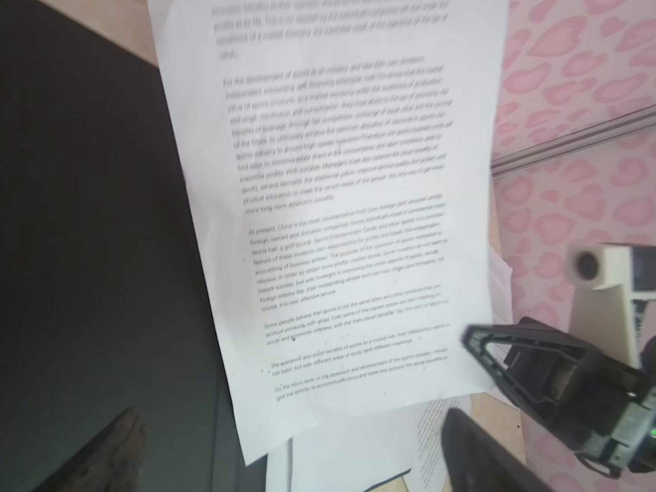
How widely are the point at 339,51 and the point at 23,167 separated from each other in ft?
0.598

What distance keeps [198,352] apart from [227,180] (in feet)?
0.359

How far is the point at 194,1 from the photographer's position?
0.518 ft

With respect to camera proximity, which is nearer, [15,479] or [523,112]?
[15,479]

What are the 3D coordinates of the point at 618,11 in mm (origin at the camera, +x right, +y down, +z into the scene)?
(435, -332, 530)

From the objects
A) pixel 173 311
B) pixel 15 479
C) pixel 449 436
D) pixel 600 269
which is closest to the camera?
pixel 449 436

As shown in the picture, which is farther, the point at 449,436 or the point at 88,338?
the point at 88,338

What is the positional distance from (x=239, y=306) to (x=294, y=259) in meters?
0.050

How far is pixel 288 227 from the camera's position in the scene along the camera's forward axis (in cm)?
20.3

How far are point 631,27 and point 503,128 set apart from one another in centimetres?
23.6

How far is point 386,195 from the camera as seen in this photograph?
0.215 metres

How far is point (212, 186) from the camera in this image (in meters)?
0.186

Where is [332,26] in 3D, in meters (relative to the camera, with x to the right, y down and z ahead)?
(0.002, -0.116, 0.177)

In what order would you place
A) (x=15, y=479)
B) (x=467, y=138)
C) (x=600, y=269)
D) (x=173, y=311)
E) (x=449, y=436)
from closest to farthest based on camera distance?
(x=449, y=436) → (x=15, y=479) → (x=173, y=311) → (x=467, y=138) → (x=600, y=269)

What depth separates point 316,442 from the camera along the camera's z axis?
26.3 centimetres

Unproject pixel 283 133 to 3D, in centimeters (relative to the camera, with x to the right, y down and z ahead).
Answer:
(-2.8, -6.3, 18.6)

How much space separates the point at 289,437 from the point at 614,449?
218mm

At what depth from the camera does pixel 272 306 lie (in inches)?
8.48

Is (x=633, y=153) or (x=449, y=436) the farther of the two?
(x=633, y=153)

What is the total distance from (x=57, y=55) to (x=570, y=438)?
404 mm

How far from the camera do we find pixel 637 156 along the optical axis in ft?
2.392

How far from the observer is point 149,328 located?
0.181 metres

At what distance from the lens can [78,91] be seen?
171 mm
